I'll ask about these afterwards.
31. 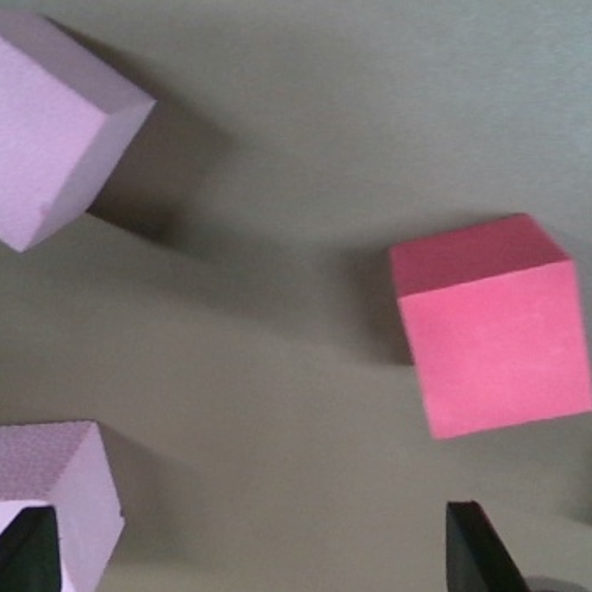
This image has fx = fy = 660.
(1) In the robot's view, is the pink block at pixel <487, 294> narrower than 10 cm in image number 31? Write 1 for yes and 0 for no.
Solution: 1
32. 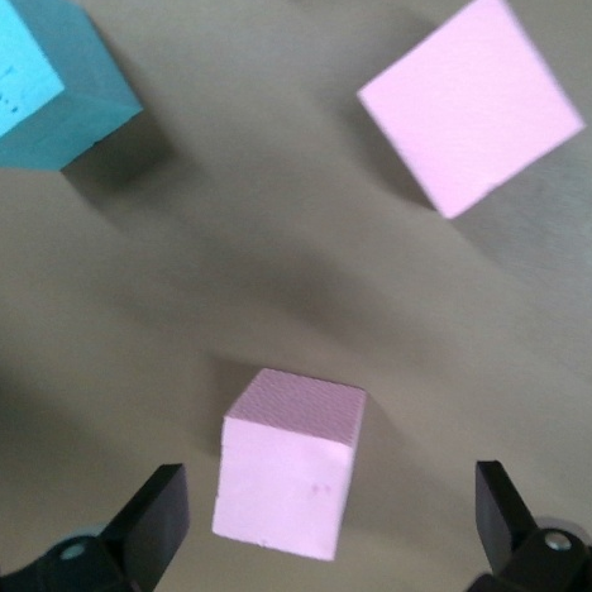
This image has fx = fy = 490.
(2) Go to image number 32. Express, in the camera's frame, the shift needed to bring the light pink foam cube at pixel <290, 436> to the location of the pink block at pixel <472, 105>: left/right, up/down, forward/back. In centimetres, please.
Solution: 7.2 to the right, then 13.2 up, then 3.7 back
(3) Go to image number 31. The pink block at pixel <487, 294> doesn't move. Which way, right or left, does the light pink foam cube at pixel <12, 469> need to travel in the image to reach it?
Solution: right
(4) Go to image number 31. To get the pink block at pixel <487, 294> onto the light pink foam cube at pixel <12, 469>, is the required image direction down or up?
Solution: down
